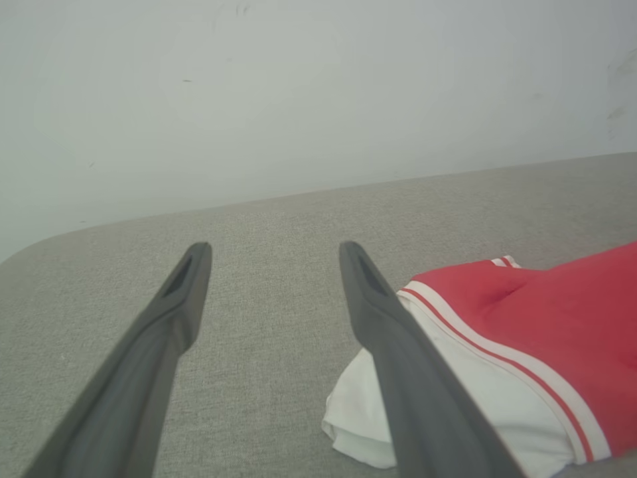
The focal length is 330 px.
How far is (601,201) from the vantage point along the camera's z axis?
0.394 m

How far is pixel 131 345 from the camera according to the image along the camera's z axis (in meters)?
0.064

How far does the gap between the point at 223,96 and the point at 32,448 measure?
51.4 centimetres

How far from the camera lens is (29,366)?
23.1 cm

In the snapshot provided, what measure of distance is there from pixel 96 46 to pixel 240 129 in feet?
0.838

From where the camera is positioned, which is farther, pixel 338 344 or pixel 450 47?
pixel 450 47

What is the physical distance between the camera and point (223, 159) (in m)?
0.585

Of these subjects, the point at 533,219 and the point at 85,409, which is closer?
the point at 85,409

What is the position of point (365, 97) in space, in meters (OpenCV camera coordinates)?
(0.084, -0.254, 0.581)

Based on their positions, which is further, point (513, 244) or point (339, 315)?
point (513, 244)

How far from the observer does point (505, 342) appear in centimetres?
20.9

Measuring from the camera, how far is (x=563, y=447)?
0.175 meters

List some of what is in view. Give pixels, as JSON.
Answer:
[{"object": "garment", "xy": [592, 332]}]

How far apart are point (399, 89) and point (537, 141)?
334mm

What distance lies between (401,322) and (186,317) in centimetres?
5.1

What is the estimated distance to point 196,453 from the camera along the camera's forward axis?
18.2cm

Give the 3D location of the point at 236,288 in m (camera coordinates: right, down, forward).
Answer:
(-0.075, 0.045, 0.292)

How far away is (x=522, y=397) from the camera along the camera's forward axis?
18.2cm
